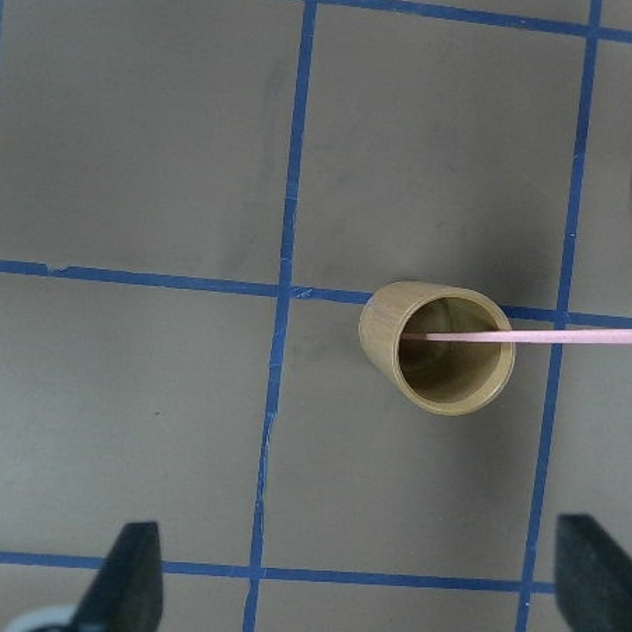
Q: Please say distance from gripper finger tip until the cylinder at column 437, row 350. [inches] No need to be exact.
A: 15 in
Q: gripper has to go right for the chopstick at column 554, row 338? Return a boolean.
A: true
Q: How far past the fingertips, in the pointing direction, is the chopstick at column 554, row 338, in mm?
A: 224 mm
